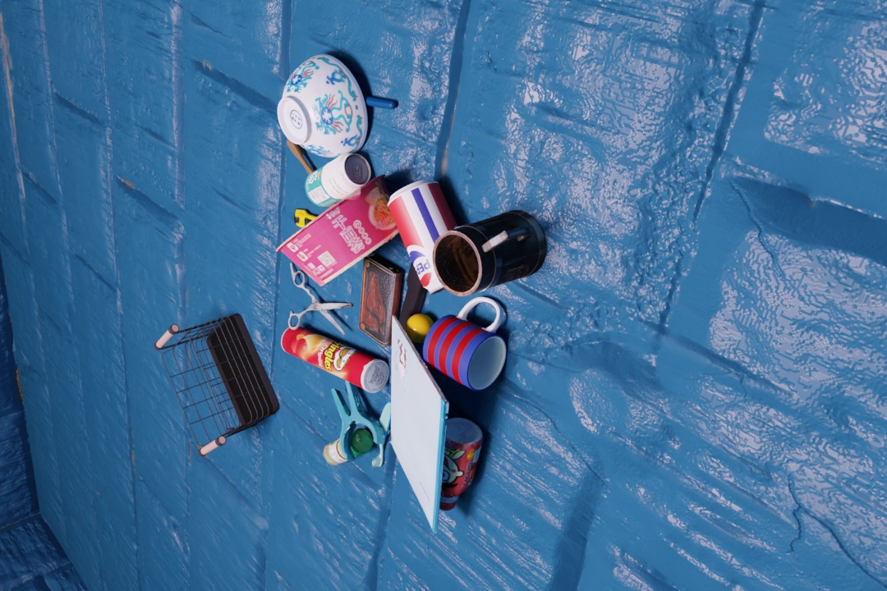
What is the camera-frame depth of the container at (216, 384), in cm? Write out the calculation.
Opposite edges: (172, 324), (223, 444)
True size across the view: about 25.2 cm
Size in the image = sqrt((223 - 172)^2 + (444 - 324)^2) = 130 px
Focal length: about 750 px
Depth = focal length * true size / size in the image = 750 * 25.2 / 130 = 145.4 cm
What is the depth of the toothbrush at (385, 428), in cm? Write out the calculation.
Opposite edges: (387, 402), (377, 466)
True size across the view: about 10.1 cm
Size in the image = sqrt((387 - 377)^2 + (466 - 402)^2) = 65 px
Depth = focal length * true size / size in the image = 750 * 10.1 / 65 = 116.5 cm
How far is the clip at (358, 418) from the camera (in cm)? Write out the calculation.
Opposite edges: (345, 381), (379, 466)
True size across the view: about 14.2 cm
Size in the image = sqrt((379 - 345)^2 + (466 - 381)^2) = 92 px
Depth = focal length * true size / size in the image = 750 * 14.2 / 92 = 115.8 cm
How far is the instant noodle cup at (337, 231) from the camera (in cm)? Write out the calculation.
Opposite edges: (277, 250), (383, 179)
True size across the view: about 17.1 cm
Size in the image = sqrt((383 - 277)^2 + (250 - 179)^2) = 128 px
Depth = focal length * true size / size in the image = 750 * 17.1 / 128 = 100.2 cm
